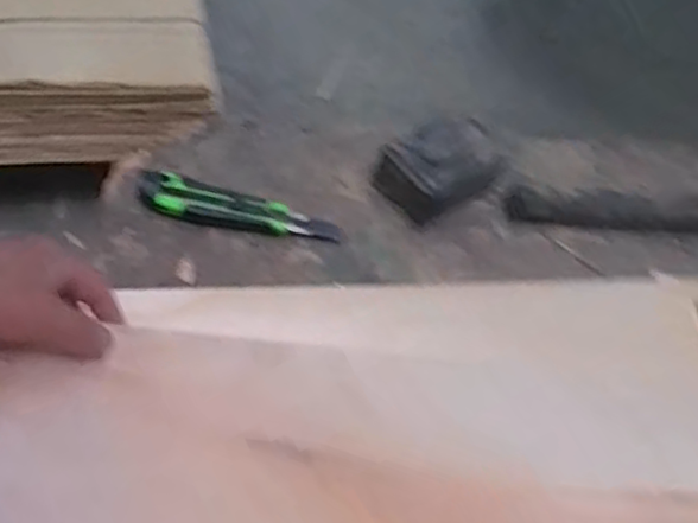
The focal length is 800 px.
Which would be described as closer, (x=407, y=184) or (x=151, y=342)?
(x=151, y=342)

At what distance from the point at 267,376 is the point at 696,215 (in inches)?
19.07

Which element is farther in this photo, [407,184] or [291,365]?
[407,184]

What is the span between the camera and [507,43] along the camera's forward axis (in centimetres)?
211.2

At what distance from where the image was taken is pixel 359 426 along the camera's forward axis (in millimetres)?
581

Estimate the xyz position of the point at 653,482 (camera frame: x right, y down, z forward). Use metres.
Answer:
(0.215, 0.160, 0.632)

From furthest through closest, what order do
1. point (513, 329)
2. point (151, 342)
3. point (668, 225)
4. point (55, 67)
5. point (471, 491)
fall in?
point (55, 67) → point (668, 225) → point (513, 329) → point (471, 491) → point (151, 342)

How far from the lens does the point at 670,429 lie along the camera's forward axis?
25.82 inches

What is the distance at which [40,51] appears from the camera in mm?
1320

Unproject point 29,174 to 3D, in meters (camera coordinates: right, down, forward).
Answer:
(-0.598, -0.161, 1.407)

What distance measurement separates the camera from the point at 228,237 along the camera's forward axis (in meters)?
0.75

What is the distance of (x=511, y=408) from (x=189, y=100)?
3.206ft

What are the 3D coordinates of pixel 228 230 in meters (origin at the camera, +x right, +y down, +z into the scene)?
(-0.117, -0.030, 0.748)

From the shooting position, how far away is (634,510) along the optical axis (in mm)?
615

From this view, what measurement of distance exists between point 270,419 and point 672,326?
1.153ft

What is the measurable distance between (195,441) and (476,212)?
0.40m

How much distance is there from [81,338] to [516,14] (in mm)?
1929

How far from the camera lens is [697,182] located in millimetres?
885

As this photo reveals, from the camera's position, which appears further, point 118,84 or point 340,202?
point 118,84

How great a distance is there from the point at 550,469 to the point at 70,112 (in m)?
1.07

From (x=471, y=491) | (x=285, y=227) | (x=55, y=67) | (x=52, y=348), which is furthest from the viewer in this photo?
(x=55, y=67)

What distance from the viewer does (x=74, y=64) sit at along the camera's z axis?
1.34 metres

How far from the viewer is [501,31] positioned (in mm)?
2134
